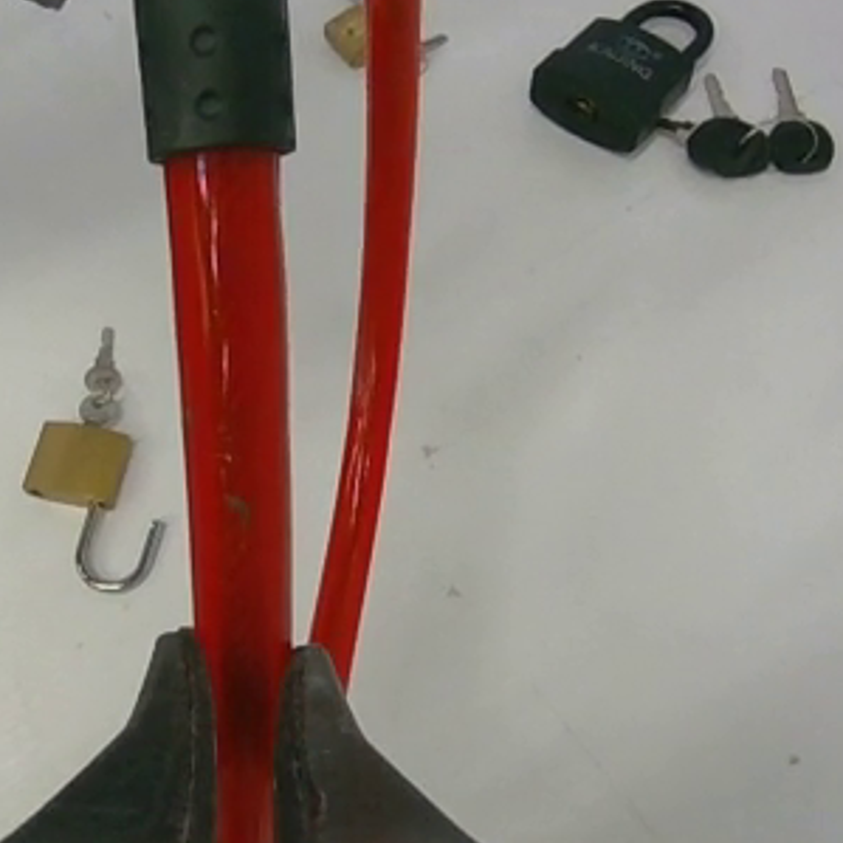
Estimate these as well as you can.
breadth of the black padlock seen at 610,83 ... 0.053 metres.
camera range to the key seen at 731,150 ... 0.475 metres.
